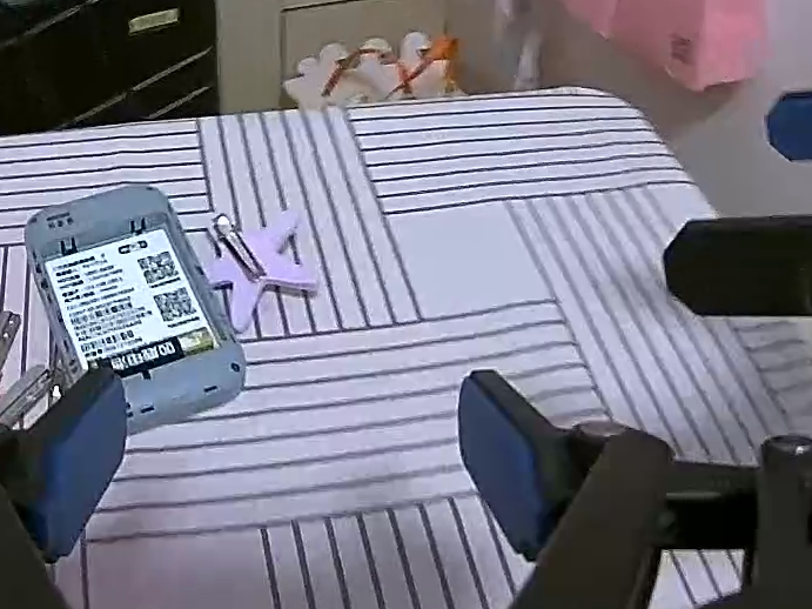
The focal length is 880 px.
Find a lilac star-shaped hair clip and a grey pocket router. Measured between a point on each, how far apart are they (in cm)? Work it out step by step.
Lilac star-shaped hair clip: at (266, 258), depth ~ 33.5 cm
Grey pocket router: at (136, 310), depth ~ 30.8 cm
Offset in the image plane ~ 4.9 cm
Depth offset = 33.5 - 30.8 = 2.7 cm
Straight-line distance = sqrt(offset in the image plane**2 + depth offset**2) = sqrt(4.9**2 + 2.7**2) = 5.6 cm
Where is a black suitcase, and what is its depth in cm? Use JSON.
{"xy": [48, 22], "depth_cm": 81.2}
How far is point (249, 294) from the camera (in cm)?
32.6
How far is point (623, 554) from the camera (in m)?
0.070
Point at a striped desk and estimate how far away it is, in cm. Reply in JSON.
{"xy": [507, 211], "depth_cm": 37.4}
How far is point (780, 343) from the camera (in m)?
0.314
